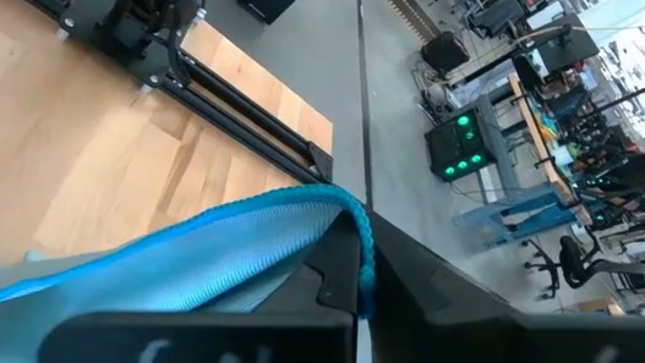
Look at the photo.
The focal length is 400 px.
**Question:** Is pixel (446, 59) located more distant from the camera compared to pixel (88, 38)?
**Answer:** yep

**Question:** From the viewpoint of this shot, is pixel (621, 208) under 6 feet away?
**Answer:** nope

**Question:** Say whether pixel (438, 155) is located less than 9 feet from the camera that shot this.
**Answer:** nope

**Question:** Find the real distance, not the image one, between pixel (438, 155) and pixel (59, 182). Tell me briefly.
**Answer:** ~10.9 feet

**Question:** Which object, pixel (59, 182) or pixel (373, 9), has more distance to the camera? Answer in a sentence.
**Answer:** The more distant is pixel (373, 9).

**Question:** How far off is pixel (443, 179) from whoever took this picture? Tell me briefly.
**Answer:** About 11.4 feet from the camera.

